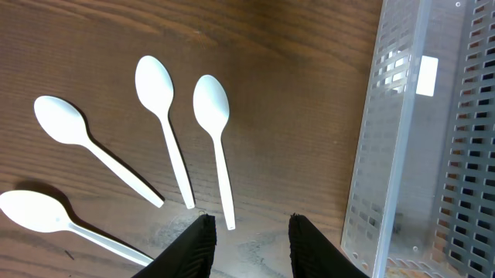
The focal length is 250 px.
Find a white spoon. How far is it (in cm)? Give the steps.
Pixel: (153, 81)
Endpoints: (145, 56), (188, 207)
Span in pixels = sqrt((188 - 145)^2 + (207 - 56)^2) = 157 px
Actual span ≈ 17.0 cm
Distance from the camera = focal length * actual span / span in pixels = 250 * 17.0 / 157 = 27.1 cm
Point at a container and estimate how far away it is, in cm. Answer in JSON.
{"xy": [418, 234], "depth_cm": 29.4}
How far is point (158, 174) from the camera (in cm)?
27.0
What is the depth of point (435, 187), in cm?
29.5
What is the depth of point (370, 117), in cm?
26.8
